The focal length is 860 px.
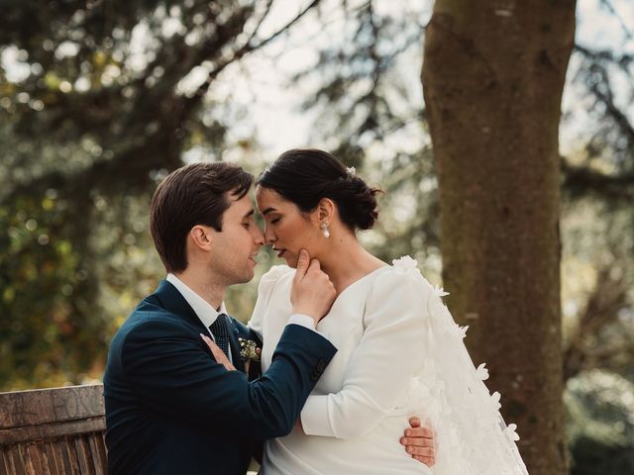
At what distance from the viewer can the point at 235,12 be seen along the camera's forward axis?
5.66 meters

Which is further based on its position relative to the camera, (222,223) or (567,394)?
(567,394)

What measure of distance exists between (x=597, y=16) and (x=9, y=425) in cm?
509

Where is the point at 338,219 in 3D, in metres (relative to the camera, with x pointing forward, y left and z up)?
(2.95, -0.07, 0.06)

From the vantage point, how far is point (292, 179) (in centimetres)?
285

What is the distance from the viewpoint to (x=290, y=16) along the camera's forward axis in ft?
18.0

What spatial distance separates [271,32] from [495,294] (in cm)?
230

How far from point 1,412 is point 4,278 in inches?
267

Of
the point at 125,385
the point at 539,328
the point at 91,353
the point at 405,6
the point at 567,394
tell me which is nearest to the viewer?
the point at 125,385

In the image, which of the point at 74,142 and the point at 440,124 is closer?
the point at 440,124

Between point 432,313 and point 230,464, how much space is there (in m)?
0.79

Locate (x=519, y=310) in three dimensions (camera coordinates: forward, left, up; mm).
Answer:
(3904, -922, -331)

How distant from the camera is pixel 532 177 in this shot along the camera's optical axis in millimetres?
3980

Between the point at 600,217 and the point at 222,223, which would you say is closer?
the point at 222,223

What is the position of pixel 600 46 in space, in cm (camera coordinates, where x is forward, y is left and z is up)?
(549, -182, 123)

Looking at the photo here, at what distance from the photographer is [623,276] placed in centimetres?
1291

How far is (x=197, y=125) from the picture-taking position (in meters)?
6.11

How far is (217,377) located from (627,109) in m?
4.47

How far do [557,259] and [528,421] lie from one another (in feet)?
2.51

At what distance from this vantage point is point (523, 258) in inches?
154

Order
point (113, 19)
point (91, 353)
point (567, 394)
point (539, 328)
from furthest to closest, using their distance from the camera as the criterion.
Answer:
point (567, 394)
point (91, 353)
point (113, 19)
point (539, 328)

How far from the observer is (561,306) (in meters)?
4.14

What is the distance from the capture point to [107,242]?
7.59 m
